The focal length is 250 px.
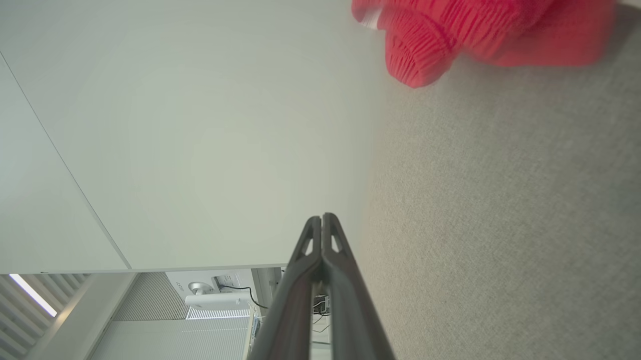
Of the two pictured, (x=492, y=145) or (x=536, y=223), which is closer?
(x=536, y=223)

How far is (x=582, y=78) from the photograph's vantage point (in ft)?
0.33

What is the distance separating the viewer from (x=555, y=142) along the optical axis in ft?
0.37

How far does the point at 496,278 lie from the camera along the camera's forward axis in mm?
151

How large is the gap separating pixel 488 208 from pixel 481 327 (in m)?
0.08

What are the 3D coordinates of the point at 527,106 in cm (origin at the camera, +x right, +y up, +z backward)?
(10.7, 4.8, -12.6)

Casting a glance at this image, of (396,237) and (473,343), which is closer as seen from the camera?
(473,343)

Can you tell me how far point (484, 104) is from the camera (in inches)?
6.05

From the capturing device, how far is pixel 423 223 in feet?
0.74

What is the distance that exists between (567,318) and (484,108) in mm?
123

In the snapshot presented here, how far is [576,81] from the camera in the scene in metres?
0.10

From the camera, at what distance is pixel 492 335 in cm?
15.5

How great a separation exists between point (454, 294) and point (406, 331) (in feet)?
0.36

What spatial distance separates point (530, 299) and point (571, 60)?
11.8cm

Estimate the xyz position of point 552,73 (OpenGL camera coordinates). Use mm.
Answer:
(109, 59, -112)

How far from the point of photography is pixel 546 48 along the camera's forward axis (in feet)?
0.37

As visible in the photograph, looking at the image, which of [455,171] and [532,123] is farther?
[455,171]

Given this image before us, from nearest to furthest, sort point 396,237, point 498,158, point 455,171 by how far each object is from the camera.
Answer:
point 498,158 → point 455,171 → point 396,237

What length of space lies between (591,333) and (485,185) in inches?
3.47

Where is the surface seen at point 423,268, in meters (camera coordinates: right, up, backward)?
(0.094, -0.065, -0.227)

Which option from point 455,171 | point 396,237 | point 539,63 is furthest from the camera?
point 396,237

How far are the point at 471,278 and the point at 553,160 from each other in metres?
0.09

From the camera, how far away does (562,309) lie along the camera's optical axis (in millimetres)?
114
